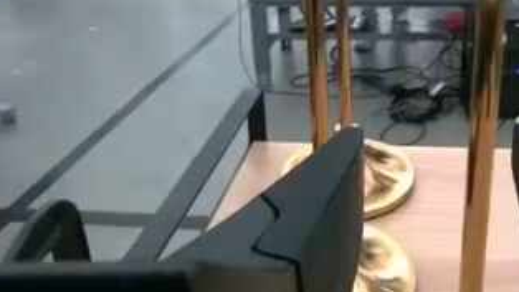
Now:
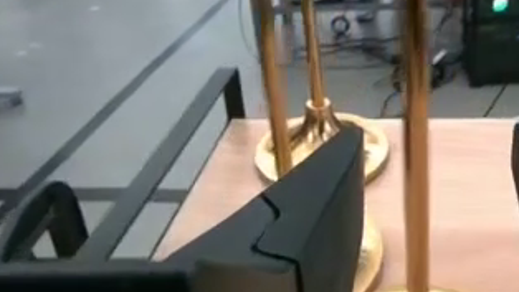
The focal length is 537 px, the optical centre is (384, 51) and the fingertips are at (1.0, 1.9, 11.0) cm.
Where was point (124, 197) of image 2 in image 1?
[153, 222]
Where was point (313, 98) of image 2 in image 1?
[341, 121]
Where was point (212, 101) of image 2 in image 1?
[239, 123]
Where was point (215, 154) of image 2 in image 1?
[237, 176]
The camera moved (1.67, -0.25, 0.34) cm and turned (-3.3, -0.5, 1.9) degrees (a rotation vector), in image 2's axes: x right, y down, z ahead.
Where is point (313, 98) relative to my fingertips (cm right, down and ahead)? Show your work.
Match in image 1: (341, 121)
Lens distortion: small
Corrected for the turn = (341, 121) rotated by (3.3, 0.5, -1.9) degrees = (348, 91)
Parallax in x = 348 − 313 = 35 px
Pixels from centre = 348 − 384 = -36 px
Depth = (focal length × move right − pixels from centre × move ahead) ÷ parallax = (537 × 1.67 − (-36) × 0.34) ÷ 35 = (896.79 − (-12.24)) ÷ 35 = 909.03 ÷ 35 = 26.0 cm
Right of the camera = (x − centre x) × depth ÷ focal length = (313 − 384) × 26.0 ÷ 537 = -3.4 cm
Down from the camera = (y − centre y) × depth ÷ focal length = (98 − 51) × 26.0 ÷ 537 = 2.3 cm
From the fingertips = (right, down, depth) − fingertips = (-3.4, 2.3, 26.0) − (1.0, 1.9, 11.0) = (-4.4, 0.4, 15.0) cm
Would the fingertips close on that exact spot? no
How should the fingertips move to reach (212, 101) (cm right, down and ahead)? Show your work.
Match in image 1: (239, 123)
Lens distortion: small
Corrected for the turn = (239, 123) rotated by (3.3, 0.5, -1.9) degrees = (247, 96)
Parallax in x = 247 − 212 = 35 px
Pixels from centre = 247 − 384 = -137 px
Depth = (focal length × move right − pixels from centre × move ahead) ÷ parallax = (537 × 1.67 − (-137) × 0.34) ÷ 35 = (896.79 − (-46.58)) ÷ 35 = 943.37 ÷ 35 = 27.0 cm
Right of the camera = (x − centre x) × depth ÷ focal length = (212 − 384) × 27.0 ÷ 537 = -8.6 cm
Down from the camera = (y − centre y) × depth ÷ focal length = (101 − 51) × 27.0 ÷ 537 = 2.5 cm
From the fingertips = (right, down, depth) − fingertips = (-8.6, 2.5, 27.0) − (1.0, 1.9, 11.0) = (-9.6, 0.6, 16.0) cm
Would the fingertips close on that exact spot? no
